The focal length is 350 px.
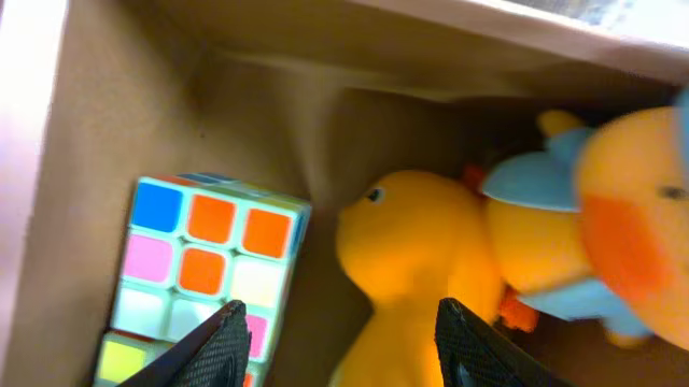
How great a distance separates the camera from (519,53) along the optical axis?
9.1 centimetres

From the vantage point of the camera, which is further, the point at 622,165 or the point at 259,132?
the point at 259,132

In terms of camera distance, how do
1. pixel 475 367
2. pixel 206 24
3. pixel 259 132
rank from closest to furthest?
pixel 475 367 → pixel 206 24 → pixel 259 132

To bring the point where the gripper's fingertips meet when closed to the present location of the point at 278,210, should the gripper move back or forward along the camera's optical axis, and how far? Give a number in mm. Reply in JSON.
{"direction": "forward", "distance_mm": 22}

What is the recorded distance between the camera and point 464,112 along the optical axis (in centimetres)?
16.8

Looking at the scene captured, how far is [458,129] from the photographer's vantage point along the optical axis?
171mm

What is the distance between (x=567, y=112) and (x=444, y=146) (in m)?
0.056

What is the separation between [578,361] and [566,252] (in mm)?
66

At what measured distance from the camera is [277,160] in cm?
17.3

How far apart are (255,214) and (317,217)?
0.060 metres

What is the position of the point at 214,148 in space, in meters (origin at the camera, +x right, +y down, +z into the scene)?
(-0.064, -0.022, 0.171)

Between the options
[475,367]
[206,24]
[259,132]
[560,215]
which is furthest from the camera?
[259,132]

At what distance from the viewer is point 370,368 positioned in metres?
0.115

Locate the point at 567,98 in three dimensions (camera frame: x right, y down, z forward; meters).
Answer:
(0.074, -0.032, 0.115)

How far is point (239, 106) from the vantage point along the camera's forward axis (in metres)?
0.169

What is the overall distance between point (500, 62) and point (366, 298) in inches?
4.91

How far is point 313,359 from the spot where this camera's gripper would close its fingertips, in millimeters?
102

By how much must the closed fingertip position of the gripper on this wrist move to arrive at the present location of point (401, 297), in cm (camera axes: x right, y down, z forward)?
(2.0, 0.2, 2.6)

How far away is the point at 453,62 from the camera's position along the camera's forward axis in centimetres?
11.1

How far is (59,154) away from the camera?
8.6cm

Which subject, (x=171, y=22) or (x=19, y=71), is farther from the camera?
(x=171, y=22)

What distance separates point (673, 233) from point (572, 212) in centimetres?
3.5

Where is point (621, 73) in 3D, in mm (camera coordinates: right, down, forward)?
(71, -31, 88)

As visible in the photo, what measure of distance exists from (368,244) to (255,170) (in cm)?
7.5

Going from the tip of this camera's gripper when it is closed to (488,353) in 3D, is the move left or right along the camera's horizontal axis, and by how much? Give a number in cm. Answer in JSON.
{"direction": "right", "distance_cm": 2.7}

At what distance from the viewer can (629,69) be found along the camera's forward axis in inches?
3.36

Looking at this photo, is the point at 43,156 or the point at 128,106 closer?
the point at 43,156
